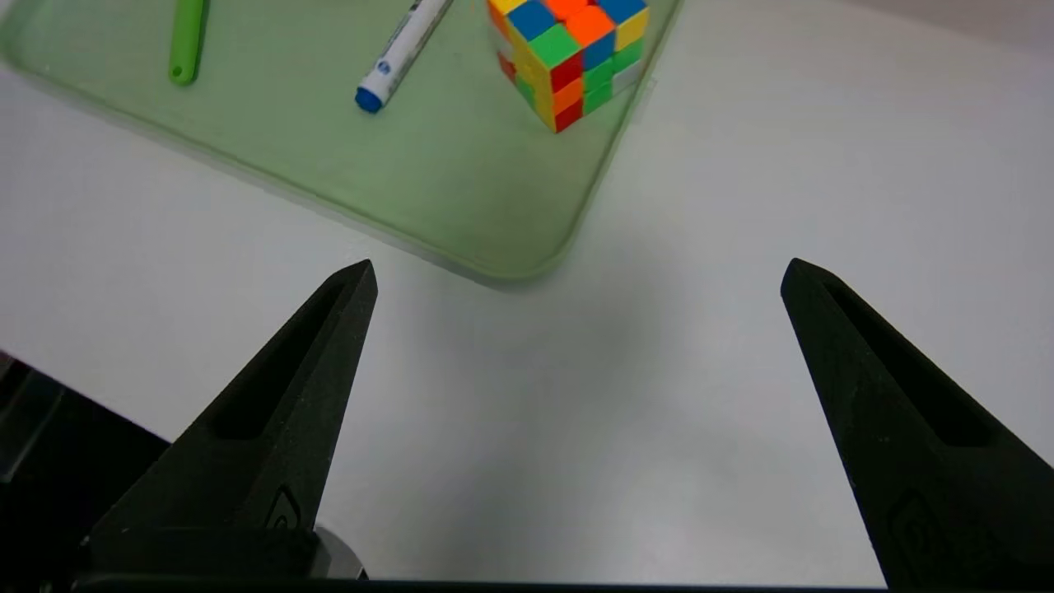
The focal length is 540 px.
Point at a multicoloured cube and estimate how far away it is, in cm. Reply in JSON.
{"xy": [569, 42], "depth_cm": 23.6}
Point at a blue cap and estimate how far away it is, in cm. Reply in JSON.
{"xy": [367, 100], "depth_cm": 28.8}
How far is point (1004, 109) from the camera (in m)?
0.274
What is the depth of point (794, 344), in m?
0.257
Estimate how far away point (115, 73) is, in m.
0.321
